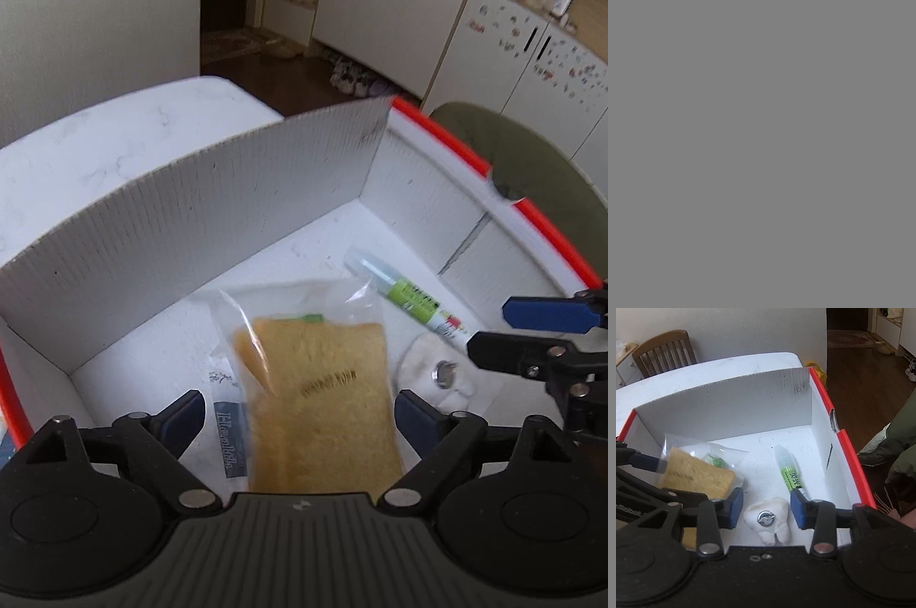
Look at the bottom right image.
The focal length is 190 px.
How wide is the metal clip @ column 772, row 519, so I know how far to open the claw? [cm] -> 1.8 centimetres
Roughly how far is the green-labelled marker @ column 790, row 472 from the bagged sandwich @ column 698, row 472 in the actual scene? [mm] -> 114 millimetres
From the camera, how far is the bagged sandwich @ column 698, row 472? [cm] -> 20.7 centimetres
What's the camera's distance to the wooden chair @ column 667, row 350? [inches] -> 42.2 inches
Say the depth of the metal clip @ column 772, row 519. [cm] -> 20.6 centimetres
